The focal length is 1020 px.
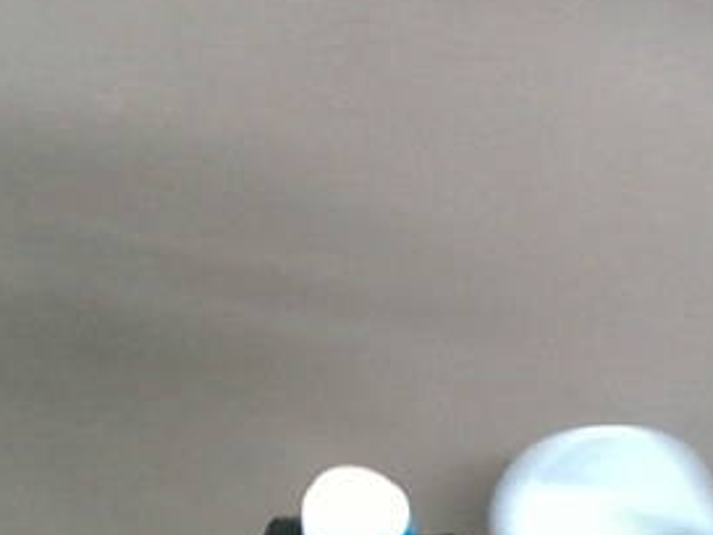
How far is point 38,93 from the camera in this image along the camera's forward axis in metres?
0.375

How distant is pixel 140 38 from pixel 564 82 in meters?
0.155

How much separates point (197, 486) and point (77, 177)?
0.428ft

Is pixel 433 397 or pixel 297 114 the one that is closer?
pixel 297 114

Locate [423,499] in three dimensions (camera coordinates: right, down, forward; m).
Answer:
(0.027, 0.093, 0.409)

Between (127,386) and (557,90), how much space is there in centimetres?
20.0

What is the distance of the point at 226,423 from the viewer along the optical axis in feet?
1.325

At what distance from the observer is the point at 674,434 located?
398 millimetres

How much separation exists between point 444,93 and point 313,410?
0.133 meters

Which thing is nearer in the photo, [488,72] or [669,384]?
[488,72]

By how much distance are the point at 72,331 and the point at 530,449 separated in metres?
0.185

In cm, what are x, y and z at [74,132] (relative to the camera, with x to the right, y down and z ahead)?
(-10.3, -5.0, 37.8)

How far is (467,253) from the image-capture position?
1.260 feet

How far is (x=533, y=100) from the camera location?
36.9 cm

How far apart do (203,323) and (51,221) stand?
0.068m

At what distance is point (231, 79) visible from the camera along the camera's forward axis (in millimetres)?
372

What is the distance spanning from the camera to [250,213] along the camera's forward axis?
0.383 metres

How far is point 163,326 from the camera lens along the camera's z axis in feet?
1.296

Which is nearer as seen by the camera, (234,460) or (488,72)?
(488,72)

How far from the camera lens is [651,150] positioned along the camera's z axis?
14.64 inches

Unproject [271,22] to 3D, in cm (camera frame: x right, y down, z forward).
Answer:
(-3.0, -8.9, 36.6)
